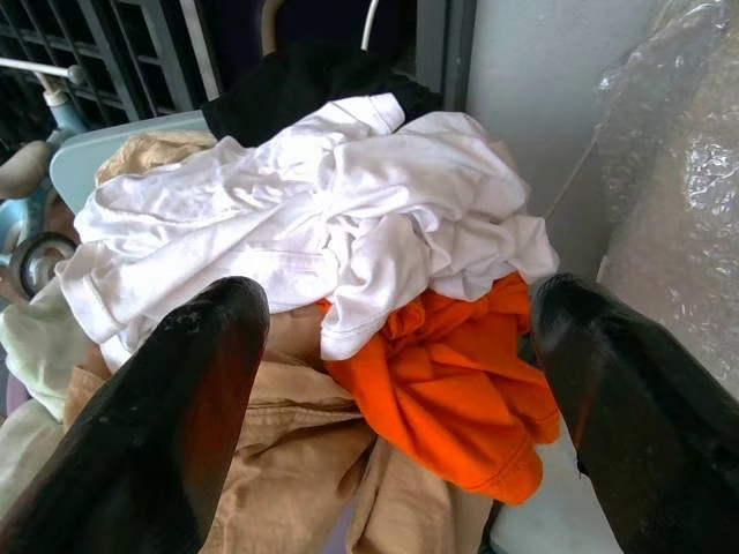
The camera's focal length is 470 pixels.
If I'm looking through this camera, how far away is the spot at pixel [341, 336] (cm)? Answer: 22.1 cm
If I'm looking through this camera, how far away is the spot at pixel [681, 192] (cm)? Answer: 22.6 cm
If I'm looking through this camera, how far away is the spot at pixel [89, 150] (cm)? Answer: 42.5 cm
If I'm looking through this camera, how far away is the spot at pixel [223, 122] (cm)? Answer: 39.4 cm
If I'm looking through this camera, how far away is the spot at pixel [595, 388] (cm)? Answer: 7.7 cm
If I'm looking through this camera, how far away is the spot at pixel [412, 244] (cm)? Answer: 24.3 cm
